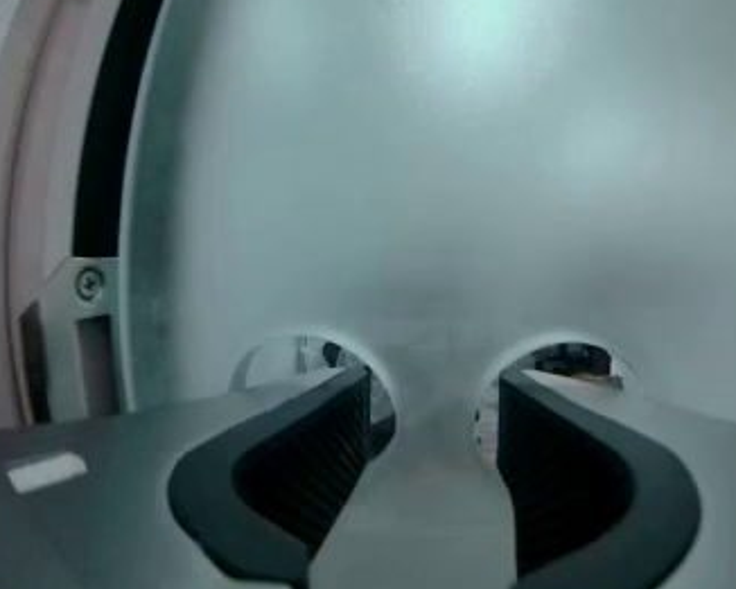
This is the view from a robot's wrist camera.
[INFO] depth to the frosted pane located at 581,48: 7.8 cm
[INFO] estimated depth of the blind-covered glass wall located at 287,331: not in the image
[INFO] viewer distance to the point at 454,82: 9.2 cm
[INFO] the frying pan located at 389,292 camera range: can't see any frying pan
